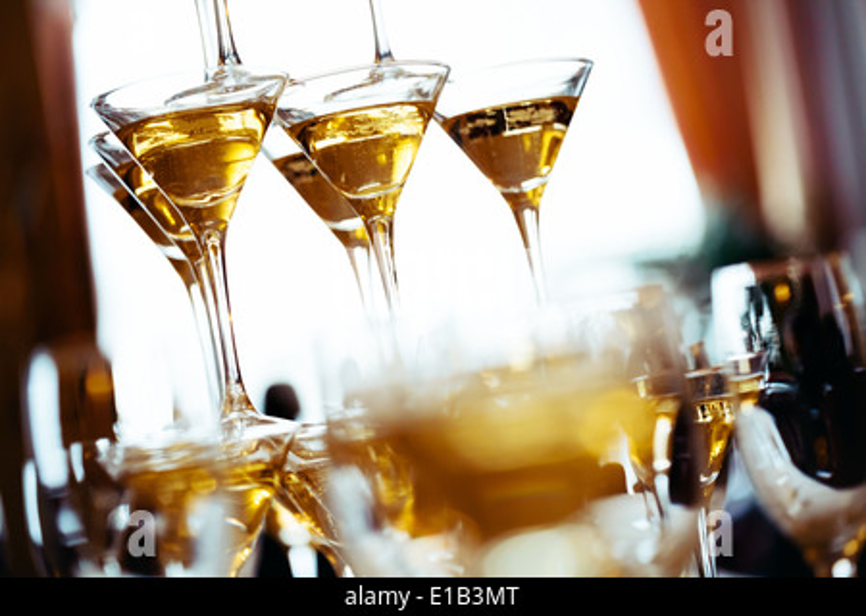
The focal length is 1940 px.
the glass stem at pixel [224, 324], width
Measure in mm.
It's about 9 millimeters across.
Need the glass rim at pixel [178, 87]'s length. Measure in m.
0.095 meters.
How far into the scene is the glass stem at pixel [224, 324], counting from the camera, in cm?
Roughly 95.3 centimeters from the viewpoint.
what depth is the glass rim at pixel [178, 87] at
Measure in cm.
Its depth is about 92.5 centimeters.
